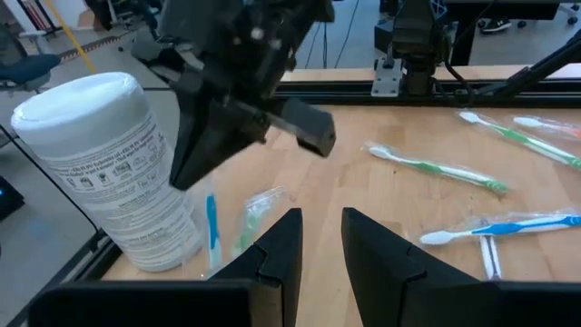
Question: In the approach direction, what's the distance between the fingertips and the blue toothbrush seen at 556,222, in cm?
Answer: 18.4 cm

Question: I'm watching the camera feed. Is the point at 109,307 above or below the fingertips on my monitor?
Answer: below

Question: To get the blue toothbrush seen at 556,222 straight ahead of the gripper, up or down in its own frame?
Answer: down

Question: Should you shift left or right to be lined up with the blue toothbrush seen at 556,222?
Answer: right

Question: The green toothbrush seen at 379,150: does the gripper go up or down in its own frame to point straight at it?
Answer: down

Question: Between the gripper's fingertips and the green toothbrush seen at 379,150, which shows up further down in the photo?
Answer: the gripper's fingertips

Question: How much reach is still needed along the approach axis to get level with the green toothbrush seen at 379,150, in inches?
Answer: 13.6 in

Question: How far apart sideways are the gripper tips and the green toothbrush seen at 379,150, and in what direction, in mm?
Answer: right 124 mm

